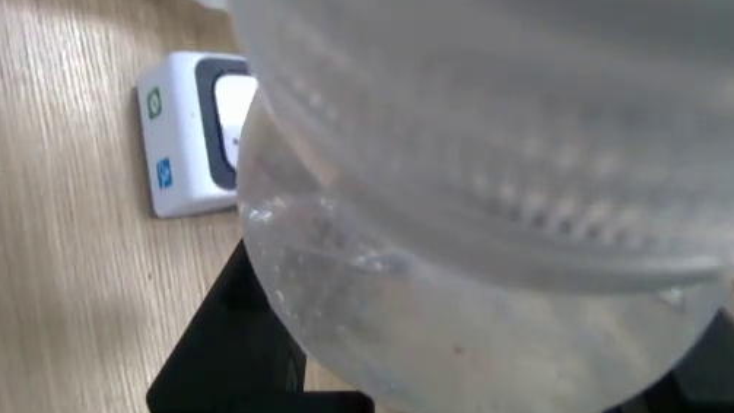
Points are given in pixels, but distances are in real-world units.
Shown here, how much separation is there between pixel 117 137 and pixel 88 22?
80 millimetres

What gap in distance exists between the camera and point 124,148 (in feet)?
1.058

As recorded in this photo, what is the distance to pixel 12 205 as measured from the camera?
0.909ft

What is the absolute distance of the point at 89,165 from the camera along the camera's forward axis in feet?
1.011

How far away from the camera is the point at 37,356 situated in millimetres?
273

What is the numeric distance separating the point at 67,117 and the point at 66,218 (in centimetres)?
6.4

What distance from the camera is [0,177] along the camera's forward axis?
0.275m

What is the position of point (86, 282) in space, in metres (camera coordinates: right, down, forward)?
(-0.169, 0.046, 0.296)

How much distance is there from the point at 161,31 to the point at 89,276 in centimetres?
18.4

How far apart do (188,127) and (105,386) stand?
162 millimetres

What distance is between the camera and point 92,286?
11.72 inches

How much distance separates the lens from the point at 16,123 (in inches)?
11.23

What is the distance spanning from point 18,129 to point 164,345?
15.8cm

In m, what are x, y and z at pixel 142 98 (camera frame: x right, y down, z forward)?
(-0.145, -0.070, 0.312)

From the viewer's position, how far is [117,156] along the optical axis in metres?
0.320

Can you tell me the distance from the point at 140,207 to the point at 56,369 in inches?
4.15

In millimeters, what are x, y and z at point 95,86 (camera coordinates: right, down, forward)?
(-178, -79, 318)

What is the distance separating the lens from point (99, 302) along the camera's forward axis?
0.982 ft
